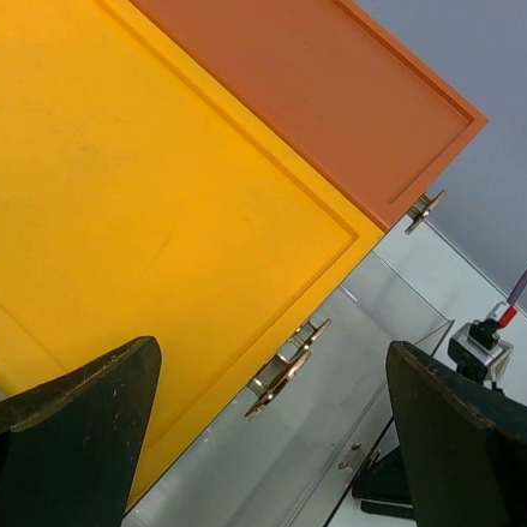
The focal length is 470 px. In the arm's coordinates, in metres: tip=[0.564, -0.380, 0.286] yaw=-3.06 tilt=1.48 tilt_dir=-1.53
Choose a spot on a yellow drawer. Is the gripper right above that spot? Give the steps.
Yellow drawer: at (90, 180)
Where the gripper would land: (248, 374)
Offset right in the picture ~ -0.068 m
Offset up in the picture ~ 0.071 m
Picture right, in the arm's axes = (cos(yaw), sin(yaw)) = (cos(-3.06), sin(-3.06)) = (-0.997, -0.082)
Picture up, in the arm's axes = (-sin(yaw), cos(yaw)) = (0.082, -0.997)
Move = offset right * picture right + offset up * picture up = -0.068 * (-0.997, -0.082) + 0.071 * (0.082, -0.997) = (0.074, -0.065) m
New position = tip + move = (0.564, -0.380) + (0.074, -0.065) = (0.638, -0.445) m
Length of the move = sqrt(0.074**2 + (-0.065)**2) = 0.098 m
Lined up (within 0.02 m)? 0.098 >= 0.02, so no
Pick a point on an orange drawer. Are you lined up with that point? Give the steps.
Orange drawer: at (306, 84)
Where the gripper would land: (248, 374)
Offset right in the picture ~ 0.023 m
Offset up in the picture ~ 0.183 m
Picture right, in the arm's axes = (cos(yaw), sin(yaw)) = (cos(-3.06), sin(-3.06)) = (-0.997, -0.082)
Picture up, in the arm's axes = (-sin(yaw), cos(yaw)) = (0.082, -0.997)
Move = offset right * picture right + offset up * picture up = 0.023 * (-0.997, -0.082) + 0.183 * (0.082, -0.997) = (-0.008, -0.184) m
New position = tip + move = (0.564, -0.380) + (-0.008, -0.184) = (0.556, -0.564) m
Length of the move = sqrt((-0.008)**2 + (-0.184)**2) = 0.184 m
Lined up (within 0.02 m)? 0.184 >= 0.02, so no
